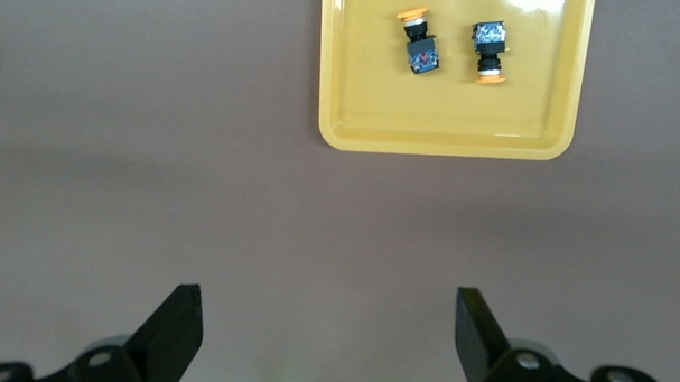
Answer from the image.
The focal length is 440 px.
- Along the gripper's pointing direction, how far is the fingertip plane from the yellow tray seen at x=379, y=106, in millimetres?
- about 435mm
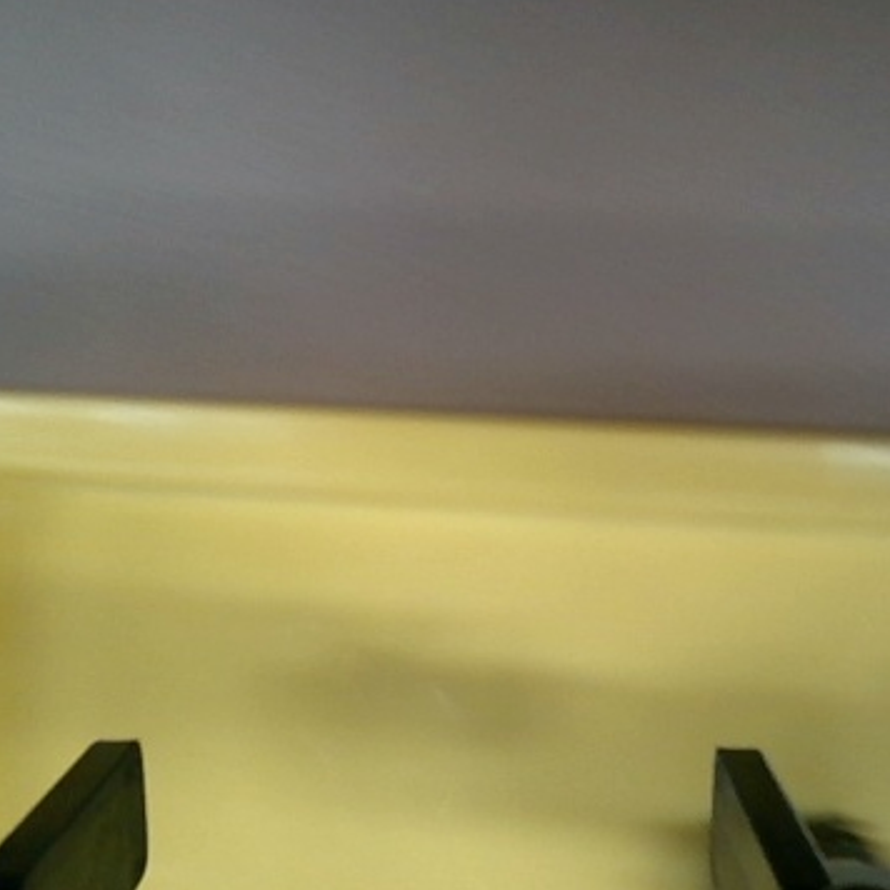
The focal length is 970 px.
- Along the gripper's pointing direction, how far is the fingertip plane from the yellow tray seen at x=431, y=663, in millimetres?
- about 57mm
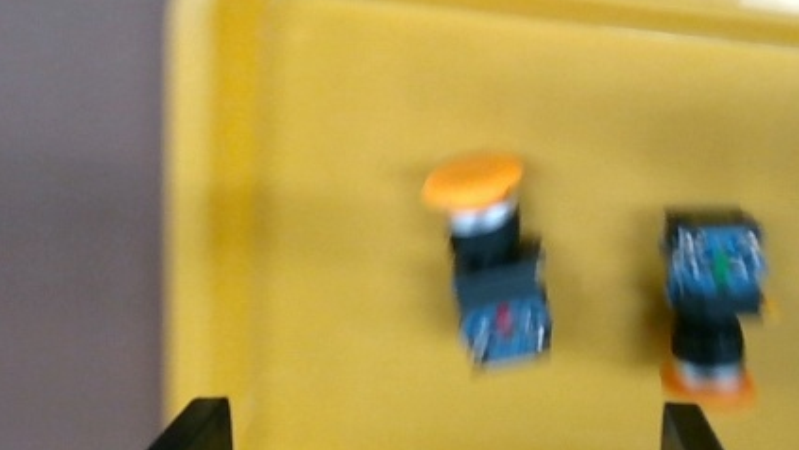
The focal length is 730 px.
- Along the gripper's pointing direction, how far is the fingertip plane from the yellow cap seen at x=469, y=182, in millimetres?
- about 122mm
